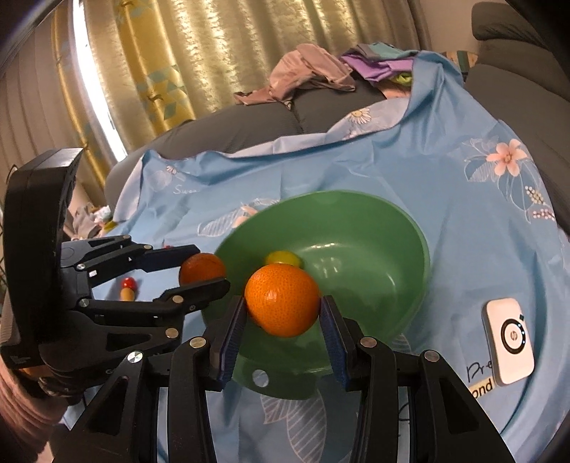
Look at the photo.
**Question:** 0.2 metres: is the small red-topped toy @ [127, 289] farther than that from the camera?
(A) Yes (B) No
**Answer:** A

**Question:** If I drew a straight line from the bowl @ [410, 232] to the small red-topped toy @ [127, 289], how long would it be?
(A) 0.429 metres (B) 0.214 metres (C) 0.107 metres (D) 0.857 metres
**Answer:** A

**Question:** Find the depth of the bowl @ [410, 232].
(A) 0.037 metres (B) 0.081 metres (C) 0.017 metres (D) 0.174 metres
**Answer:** D

